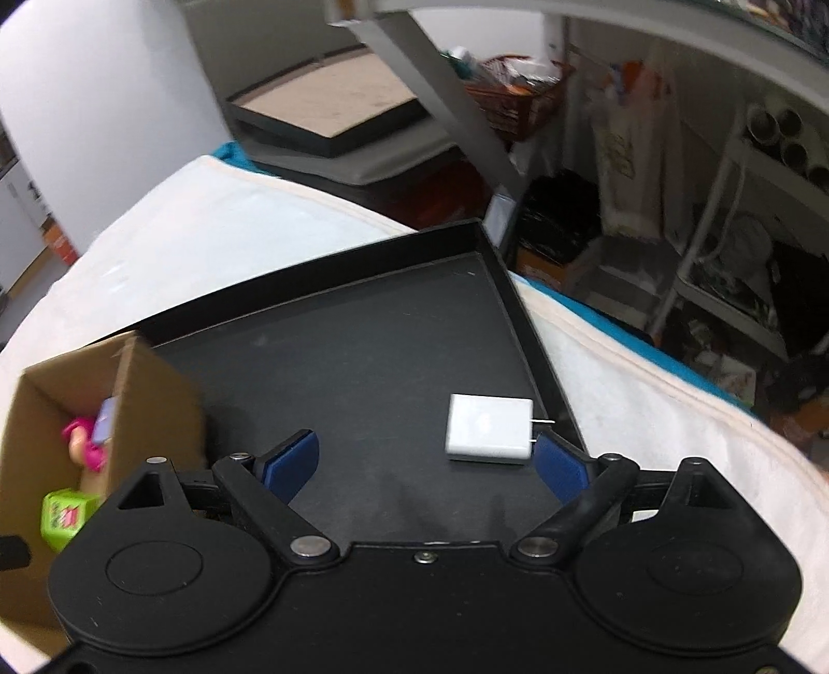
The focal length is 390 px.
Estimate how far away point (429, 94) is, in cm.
33.0
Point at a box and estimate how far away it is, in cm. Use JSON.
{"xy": [151, 393], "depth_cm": 17.0}
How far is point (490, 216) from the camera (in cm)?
59.5
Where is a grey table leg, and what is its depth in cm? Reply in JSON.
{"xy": [445, 103], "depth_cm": 34.2}
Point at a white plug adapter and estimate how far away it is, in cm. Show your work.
Location: (490, 427)
Opposite edges: (487, 462), (492, 396)
Size in pixels = √((492 − 487)² + (462 − 396)²) = 66 px
Real size ≈ 3.5 cm
Distance from the camera = focal length × real size / size in pixels = 390 × 3.5 / 66 = 20.7 cm
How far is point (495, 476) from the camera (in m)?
0.20
